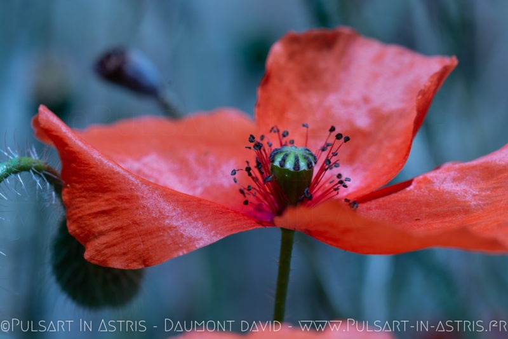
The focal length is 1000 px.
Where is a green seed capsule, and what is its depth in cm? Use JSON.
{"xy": [293, 171], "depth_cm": 15.3}
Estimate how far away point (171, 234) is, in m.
0.141
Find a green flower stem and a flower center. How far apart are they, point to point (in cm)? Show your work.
Green flower stem: pixel (283, 273), depth ~ 14.3 cm
Flower center: pixel (292, 173), depth ~ 15.3 cm
Offset in the image plane ~ 1.4 cm
Depth offset = 15.3 - 14.3 = 1.0 cm
Total distance = sqrt(offset in the image plane**2 + depth offset**2) = sqrt(1.4**2 + 1.0**2) = 1.7 cm
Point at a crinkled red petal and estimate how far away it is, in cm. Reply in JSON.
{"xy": [139, 192], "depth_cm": 14.3}
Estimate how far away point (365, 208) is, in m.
0.155
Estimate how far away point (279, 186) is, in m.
0.157
